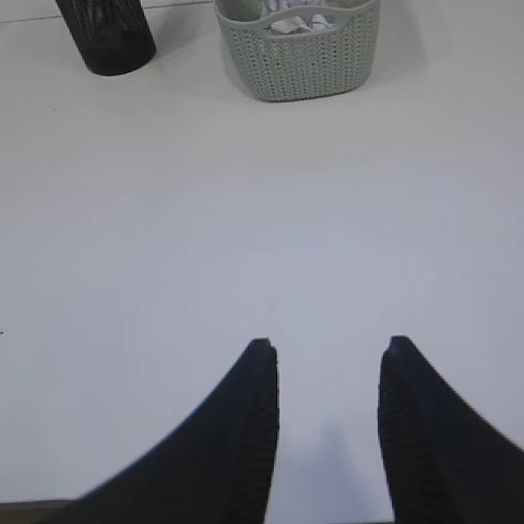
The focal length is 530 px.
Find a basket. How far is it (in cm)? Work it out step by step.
Pixel: (282, 68)
Opposite edges: (229, 50), (373, 50)
Apparent span = 373 − 229 = 144 px
Real span ≈ 13.1 cm
Depth = focal length × real span / apparent span = 530 × 13.1 / 144 = 48.2 cm
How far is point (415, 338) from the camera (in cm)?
35.4
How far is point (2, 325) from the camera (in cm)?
38.7
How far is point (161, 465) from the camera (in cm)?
7.2
